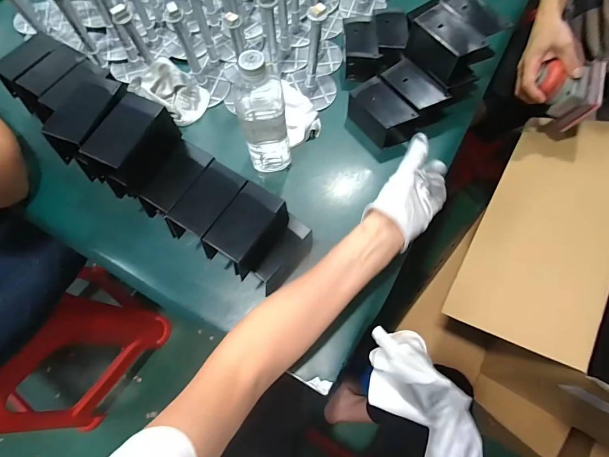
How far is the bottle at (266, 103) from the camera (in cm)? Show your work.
Endpoints: (253, 49), (268, 172)
Actual size ≈ 17.2 cm
Size in the image = √((268 - 253)² + (172 - 49)²) = 124 px
Focal length ≈ 340 px
Distance = focal length · actual size / size in the image = 340 · 17.2 / 124 = 47.2 cm
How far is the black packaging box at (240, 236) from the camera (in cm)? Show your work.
Endpoints: (263, 188), (209, 257)
Actual size ≈ 10.9 cm
Size in the image = √((263 - 209)² + (257 - 188)²) = 88 px
Distance = focal length · actual size / size in the image = 340 · 10.9 / 88 = 42.1 cm
